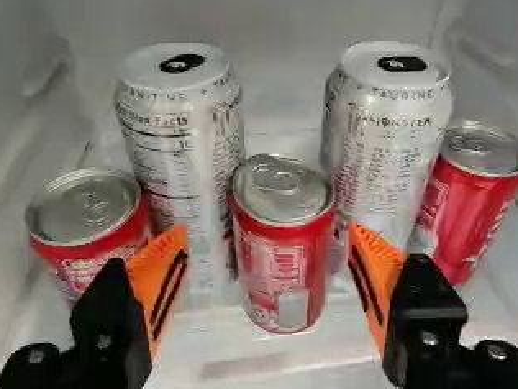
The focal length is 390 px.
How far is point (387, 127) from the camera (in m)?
0.18
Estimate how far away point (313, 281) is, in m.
0.22
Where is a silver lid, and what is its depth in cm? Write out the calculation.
Location: (282, 189)
Edges: (233, 190), (330, 190)
Size in pixels = 330 - 233 = 97 px
Physical size ~ 5.0 cm
Depth = focal length * physical size / size in pixels = 390 * 5.0 / 97 = 20.1 cm
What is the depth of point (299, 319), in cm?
23.2
